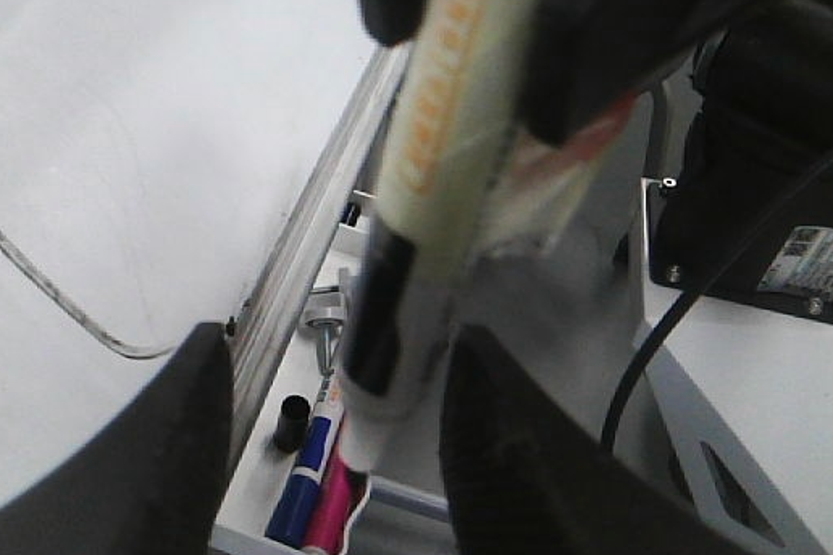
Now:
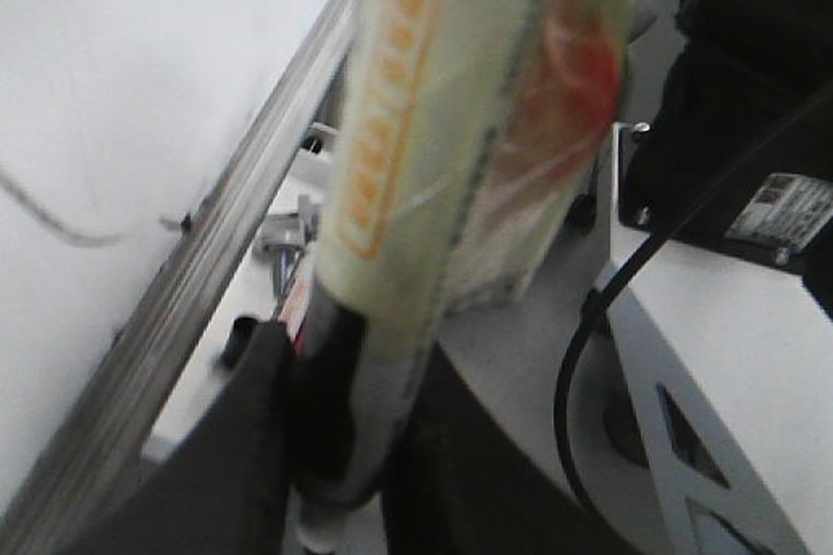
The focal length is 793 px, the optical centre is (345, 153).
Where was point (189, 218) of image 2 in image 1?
[233, 321]
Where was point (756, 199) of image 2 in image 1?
[783, 252]
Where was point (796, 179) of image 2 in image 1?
[821, 231]
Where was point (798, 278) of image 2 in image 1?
out of view
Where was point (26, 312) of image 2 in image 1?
[93, 427]
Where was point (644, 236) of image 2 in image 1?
[677, 293]
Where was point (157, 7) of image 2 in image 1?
[195, 126]
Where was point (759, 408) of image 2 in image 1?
[804, 462]
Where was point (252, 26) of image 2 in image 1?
[282, 130]
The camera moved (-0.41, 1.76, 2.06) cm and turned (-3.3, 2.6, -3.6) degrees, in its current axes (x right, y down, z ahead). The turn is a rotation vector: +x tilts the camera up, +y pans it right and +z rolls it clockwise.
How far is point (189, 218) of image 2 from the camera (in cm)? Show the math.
Same point in image 1: (233, 321)
Lens distortion: small
Without the rotation = (233, 321) rotated by (3.3, -2.6, 3.6) degrees = (188, 266)
Disparity in y = 266 − 218 = 48 px
Pixels from centre = 266 − 153 = 113 px
Depth = (focal length × move down − pixels from centre × move ahead) / disparity = (793 × 1.76 − 113 × 2.06) / 48 = (1395.68 − 232.78) / 48 = 1162.9 / 48 = 24.2 cm
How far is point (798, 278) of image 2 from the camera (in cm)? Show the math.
Same point in image 1: out of view, so can't triangulate
Estimated depth ≈ 43.5 cm
